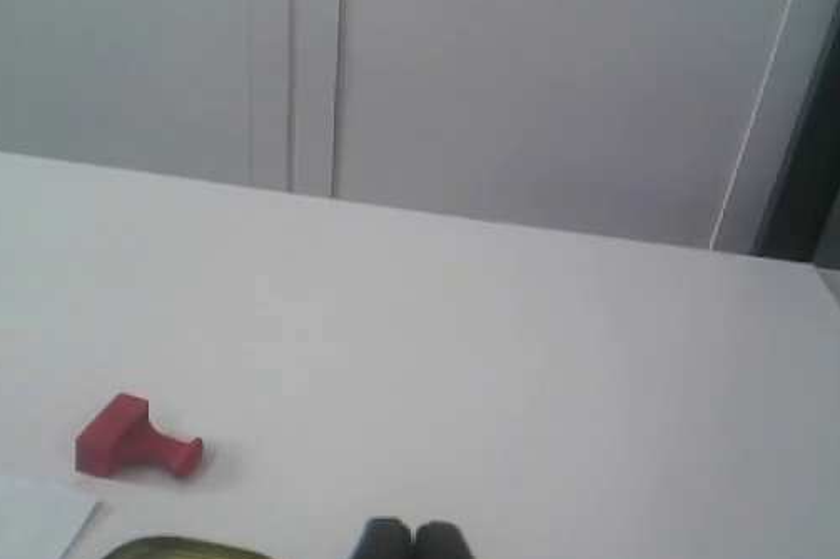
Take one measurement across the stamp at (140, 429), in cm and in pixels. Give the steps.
Actual size ≈ 3.5 cm
Endpoints: (139, 465), (141, 397)
Size in pixels = √((141 - 139)² + (465 - 397)²) = 68 px
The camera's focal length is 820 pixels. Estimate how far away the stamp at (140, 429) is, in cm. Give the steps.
Distance from the camera = focal length × actual size / size in pixels = 820 × 3.5 / 68 = 42.2 cm
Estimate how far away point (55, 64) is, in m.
0.89
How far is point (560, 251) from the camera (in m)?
0.68
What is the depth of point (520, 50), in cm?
81.0
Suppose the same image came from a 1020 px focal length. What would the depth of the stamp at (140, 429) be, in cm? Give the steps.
Distance from the camera = focal length × actual size / size in pixels = 1020 × 3.5 / 68 = 52.5 cm
